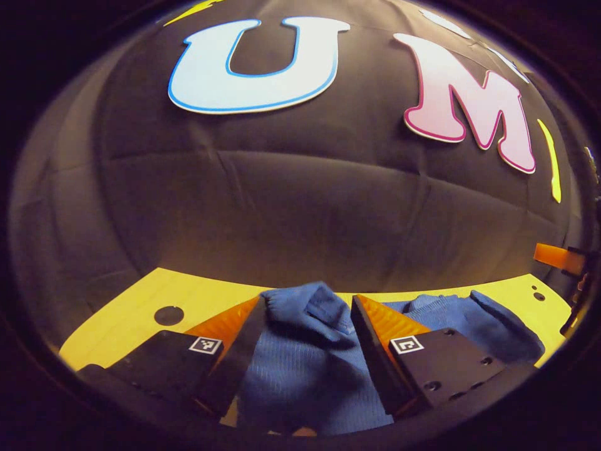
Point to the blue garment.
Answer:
(307,363)

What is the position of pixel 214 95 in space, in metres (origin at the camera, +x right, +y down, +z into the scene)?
(-0.103, -0.175, 0.173)

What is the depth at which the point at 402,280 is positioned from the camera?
29.9cm

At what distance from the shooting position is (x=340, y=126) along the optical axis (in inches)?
7.93

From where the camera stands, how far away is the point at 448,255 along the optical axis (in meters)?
0.266

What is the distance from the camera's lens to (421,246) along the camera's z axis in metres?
0.275

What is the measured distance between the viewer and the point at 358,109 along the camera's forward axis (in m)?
0.194

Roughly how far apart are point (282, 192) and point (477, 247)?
0.355 metres

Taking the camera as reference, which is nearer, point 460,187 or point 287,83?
point 287,83

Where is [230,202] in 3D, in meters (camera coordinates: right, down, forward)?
(-0.091, -0.035, 0.249)

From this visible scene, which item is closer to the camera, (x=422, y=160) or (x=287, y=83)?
(x=287, y=83)

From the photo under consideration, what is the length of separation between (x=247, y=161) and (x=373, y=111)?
6.68 inches

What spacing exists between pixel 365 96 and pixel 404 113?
2.25 inches

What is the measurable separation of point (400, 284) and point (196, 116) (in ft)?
1.391

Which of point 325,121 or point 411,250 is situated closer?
point 325,121

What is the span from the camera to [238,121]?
199 millimetres

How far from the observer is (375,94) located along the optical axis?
0.186 m

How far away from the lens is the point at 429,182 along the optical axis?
0.238 metres
